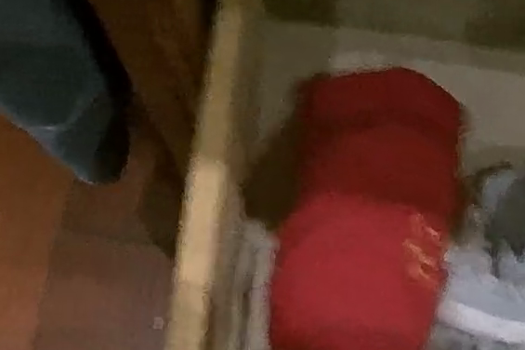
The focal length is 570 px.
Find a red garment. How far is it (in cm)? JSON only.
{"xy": [360, 258], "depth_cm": 18.2}
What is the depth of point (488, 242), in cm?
21.4
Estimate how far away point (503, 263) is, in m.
0.208
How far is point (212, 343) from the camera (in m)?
0.179
